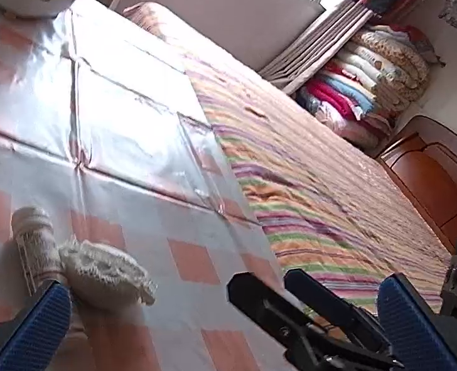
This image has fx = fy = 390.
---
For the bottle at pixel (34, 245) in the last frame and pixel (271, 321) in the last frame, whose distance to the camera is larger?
The bottle at pixel (34, 245) in the last frame, by depth.
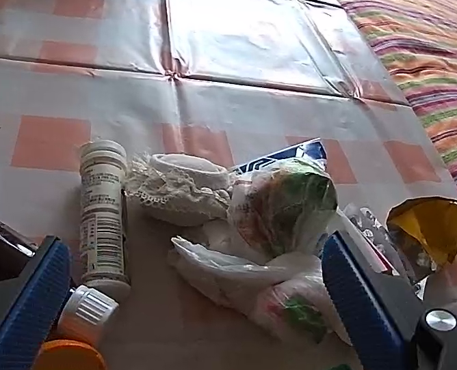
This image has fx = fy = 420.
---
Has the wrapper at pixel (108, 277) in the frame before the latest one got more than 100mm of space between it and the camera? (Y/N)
Y.
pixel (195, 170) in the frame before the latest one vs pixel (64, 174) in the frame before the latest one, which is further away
pixel (195, 170) in the frame before the latest one
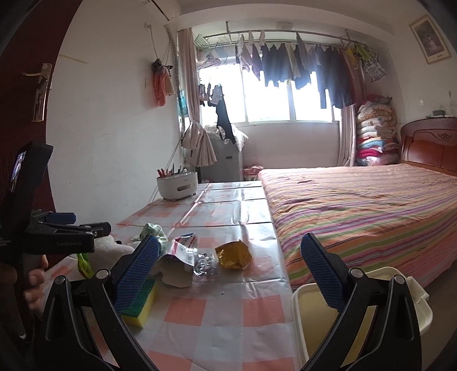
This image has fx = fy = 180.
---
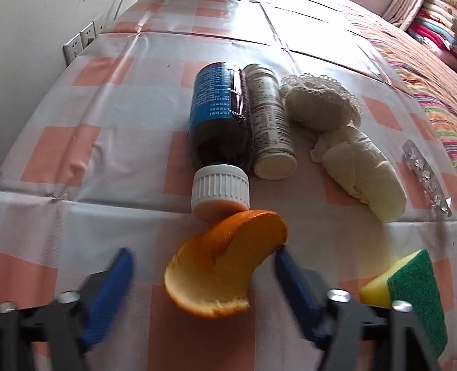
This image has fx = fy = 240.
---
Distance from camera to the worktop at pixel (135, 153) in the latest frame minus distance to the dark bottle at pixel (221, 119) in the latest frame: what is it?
Looks like 25mm.
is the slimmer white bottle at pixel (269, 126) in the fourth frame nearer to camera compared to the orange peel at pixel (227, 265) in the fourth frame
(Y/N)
N.
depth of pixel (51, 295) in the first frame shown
102mm from the camera.
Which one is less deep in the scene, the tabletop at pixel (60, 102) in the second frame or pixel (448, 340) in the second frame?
Pixel (448, 340) in the second frame is closer.
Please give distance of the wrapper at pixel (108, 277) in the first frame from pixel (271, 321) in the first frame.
My estimate is 121mm.
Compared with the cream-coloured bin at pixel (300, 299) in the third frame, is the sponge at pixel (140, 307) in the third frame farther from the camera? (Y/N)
N.
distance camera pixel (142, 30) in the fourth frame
Roughly 260mm.
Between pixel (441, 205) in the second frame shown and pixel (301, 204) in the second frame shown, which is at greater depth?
Pixel (441, 205) in the second frame shown, I'd say.
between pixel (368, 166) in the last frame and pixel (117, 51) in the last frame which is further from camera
Pixel (117, 51) in the last frame, by depth.
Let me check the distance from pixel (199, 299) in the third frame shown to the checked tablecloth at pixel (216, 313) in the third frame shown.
Straight line: 44mm.
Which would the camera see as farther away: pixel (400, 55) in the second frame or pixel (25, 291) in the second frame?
Pixel (400, 55) in the second frame is the more distant one.
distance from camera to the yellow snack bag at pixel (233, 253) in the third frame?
It's about 316mm away.
